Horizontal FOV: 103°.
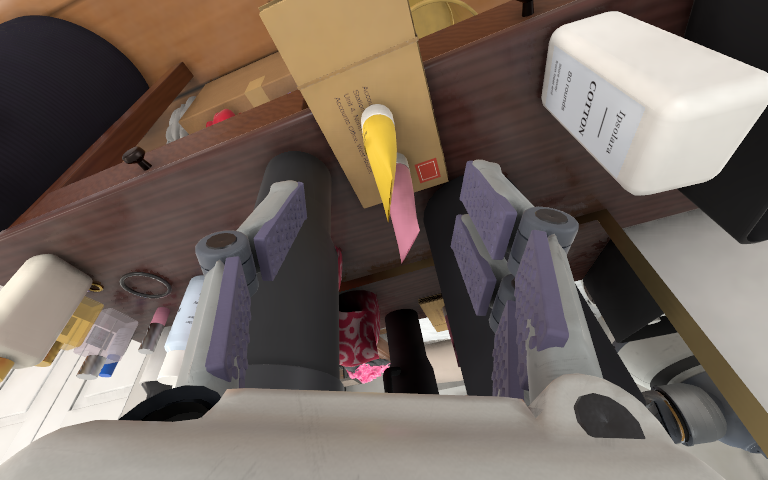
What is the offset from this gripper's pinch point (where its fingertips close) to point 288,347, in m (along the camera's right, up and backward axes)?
(-0.056, -0.073, -0.054)

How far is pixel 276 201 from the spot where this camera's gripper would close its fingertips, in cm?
4.2

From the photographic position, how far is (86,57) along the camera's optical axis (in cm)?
79.2

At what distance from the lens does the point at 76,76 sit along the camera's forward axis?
745mm

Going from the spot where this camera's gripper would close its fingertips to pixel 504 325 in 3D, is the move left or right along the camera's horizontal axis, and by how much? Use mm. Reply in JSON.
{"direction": "right", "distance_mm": 37}

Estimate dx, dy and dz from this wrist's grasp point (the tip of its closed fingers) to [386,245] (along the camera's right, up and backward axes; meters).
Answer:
(0.005, -0.017, -0.343)

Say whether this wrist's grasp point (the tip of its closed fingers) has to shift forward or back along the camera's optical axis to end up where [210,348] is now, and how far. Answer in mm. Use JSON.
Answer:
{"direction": "back", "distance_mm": 67}

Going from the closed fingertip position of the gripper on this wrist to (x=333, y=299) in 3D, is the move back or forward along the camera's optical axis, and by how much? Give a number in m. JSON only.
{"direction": "forward", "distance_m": 0.109}

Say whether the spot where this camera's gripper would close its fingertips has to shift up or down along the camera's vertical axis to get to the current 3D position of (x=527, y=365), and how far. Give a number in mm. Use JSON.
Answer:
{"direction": "down", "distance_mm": 33}

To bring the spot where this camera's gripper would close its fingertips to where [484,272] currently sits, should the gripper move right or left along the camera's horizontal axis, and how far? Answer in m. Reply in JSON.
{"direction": "right", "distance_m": 0.037}

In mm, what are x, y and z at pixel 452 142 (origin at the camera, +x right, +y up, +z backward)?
(78, 111, -351)

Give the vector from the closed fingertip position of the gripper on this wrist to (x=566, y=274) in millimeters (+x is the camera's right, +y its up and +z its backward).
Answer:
(41, -16, 62)

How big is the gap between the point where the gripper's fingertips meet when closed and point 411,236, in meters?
0.134

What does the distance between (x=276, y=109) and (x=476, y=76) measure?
247 mm

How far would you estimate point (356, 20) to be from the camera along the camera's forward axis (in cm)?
24.6

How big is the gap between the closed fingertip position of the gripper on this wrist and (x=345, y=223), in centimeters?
30.5

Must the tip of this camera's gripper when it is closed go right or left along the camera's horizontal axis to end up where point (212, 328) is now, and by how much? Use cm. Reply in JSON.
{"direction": "left", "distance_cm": 3.6}

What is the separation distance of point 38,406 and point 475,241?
1.278 meters

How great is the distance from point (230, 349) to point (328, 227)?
0.784 ft

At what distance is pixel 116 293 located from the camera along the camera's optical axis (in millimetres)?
500
